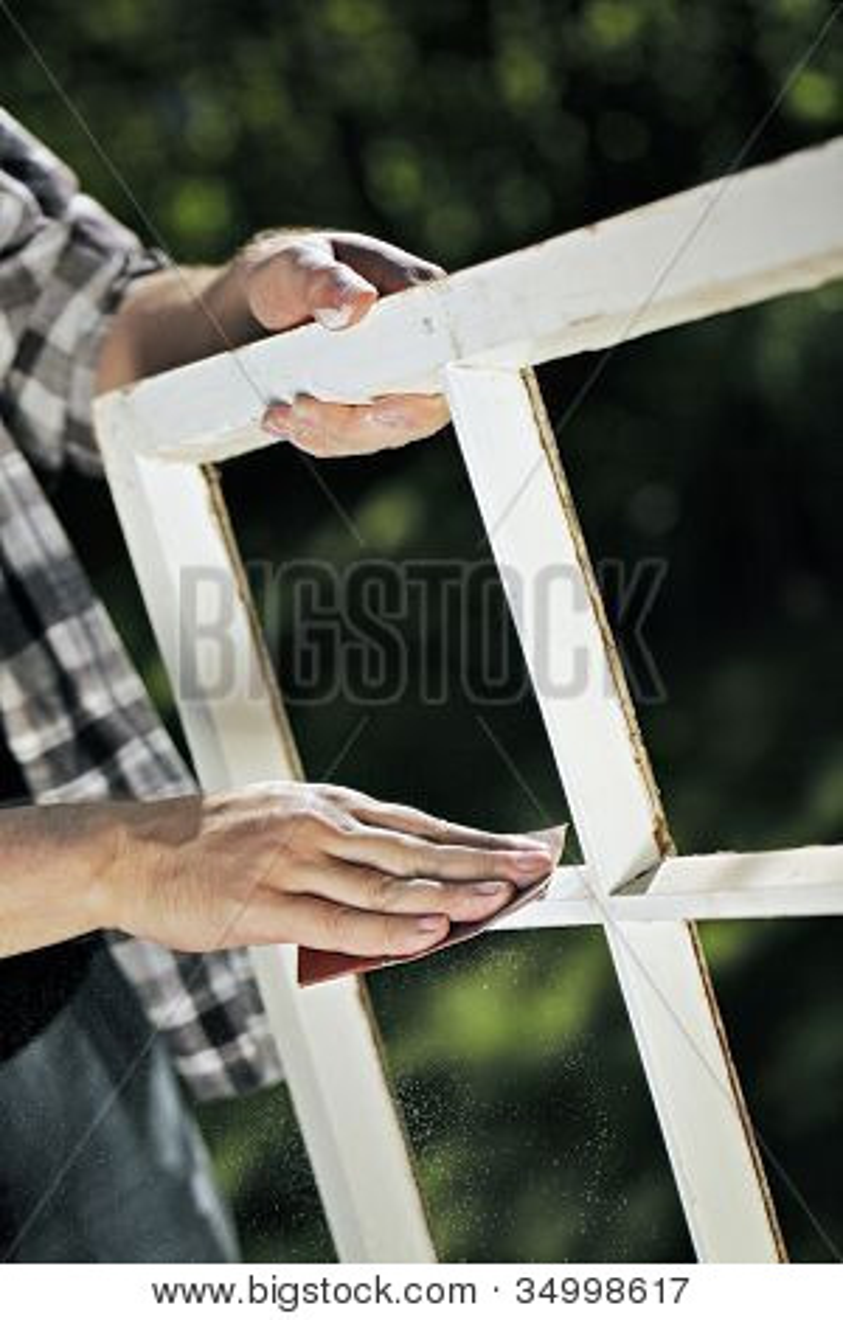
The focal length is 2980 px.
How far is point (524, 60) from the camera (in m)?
1.236
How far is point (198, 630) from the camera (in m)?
1.334
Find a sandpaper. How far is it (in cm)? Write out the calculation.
Position in the image: (456, 933)
Edges: (299, 984), (557, 863)
Size in pixels = √((557 − 299)² + (984 − 863)²) = 285 px
Real size ≈ 12.0 cm
Distance from the camera = focal length × real size / size in pixels = 2980 × 12.0 / 285 = 125.5 cm
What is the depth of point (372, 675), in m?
1.272
